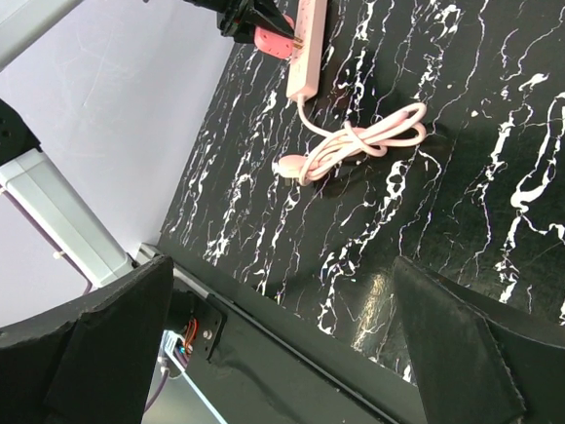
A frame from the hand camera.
(1) nearer the camera? the spot at pixel (277, 111) or the spot at pixel (231, 416)
1. the spot at pixel (277, 111)
2. the spot at pixel (231, 416)
Solution: 2.
(2) Estimate depth: the spot at pixel (523, 24).
1. 23.3 cm
2. 35.7 cm
Solution: 2.
(3) How far does the spot at pixel (211, 369) lie from the point of view of this shot?
1. 53.1 cm
2. 95.7 cm
Solution: 1.
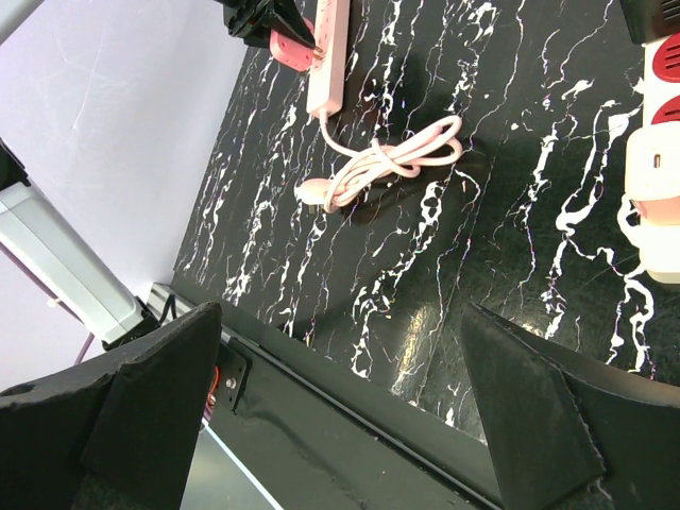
(4) nearer the camera? the spot at pixel (332, 157) or the spot at pixel (231, 111)
1. the spot at pixel (332, 157)
2. the spot at pixel (231, 111)
Solution: 1.
(5) Estimate depth: the spot at pixel (601, 293).
1. 28.0 cm
2. 94.8 cm
3. 63.1 cm
4. 42.1 cm
Solution: 1.
(6) How far does the spot at pixel (167, 151) lie from the point of view of this shot?
1. 80.0 cm
2. 37.2 cm
3. 172.0 cm
Solution: 1.
